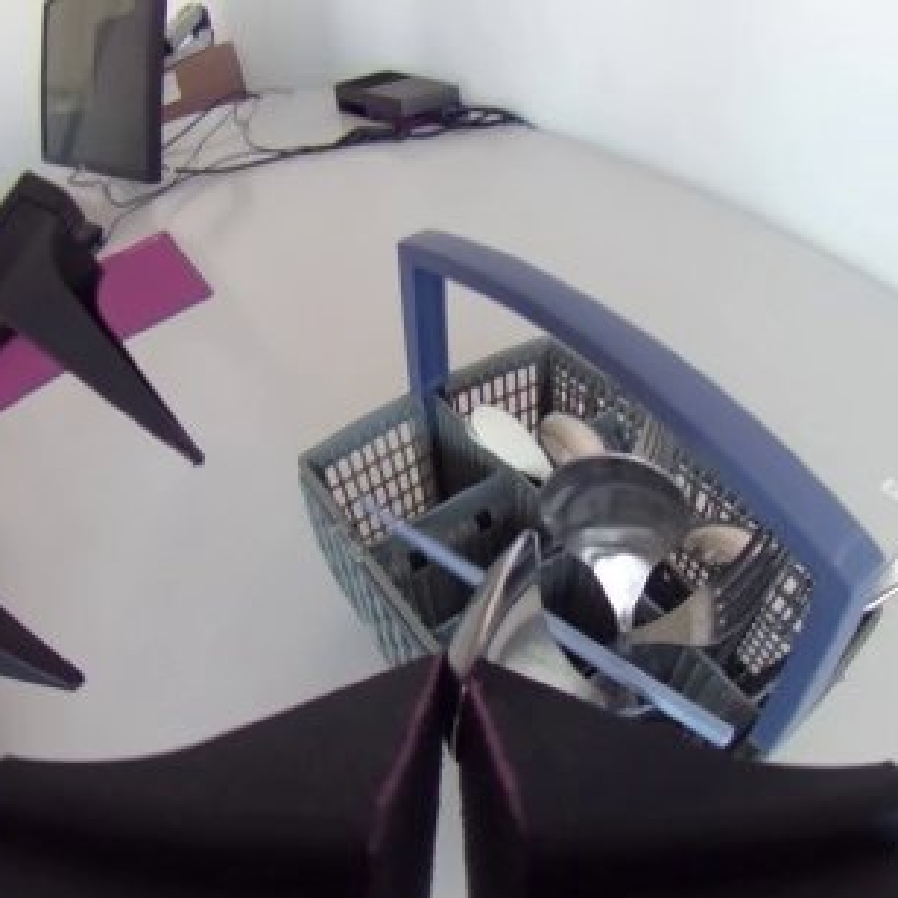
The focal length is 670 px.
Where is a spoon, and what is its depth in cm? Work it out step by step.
Pixel: (612, 501)
Endpoints: (586, 563), (688, 504)
Span in pixels = sqrt((688 - 586)^2 + (563 - 504)^2) = 118 px
Real span ≈ 3.4 cm
Depth = focal length * real span / span in pixels = 670 * 3.4 / 118 = 19.3 cm
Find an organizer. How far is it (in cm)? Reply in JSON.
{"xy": [405, 463], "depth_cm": 34.1}
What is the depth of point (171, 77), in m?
1.736
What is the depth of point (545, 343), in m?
0.343
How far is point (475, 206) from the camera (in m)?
0.727
